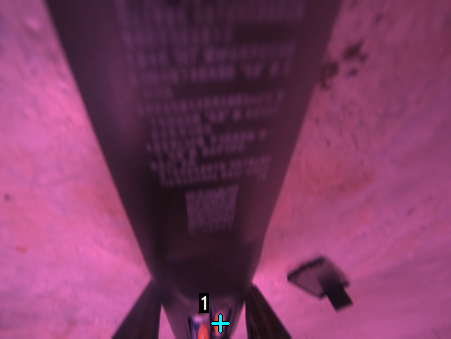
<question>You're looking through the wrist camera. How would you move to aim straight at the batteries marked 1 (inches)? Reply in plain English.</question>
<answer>Jog 0.4 inches right and 0.4 inches down.</answer>
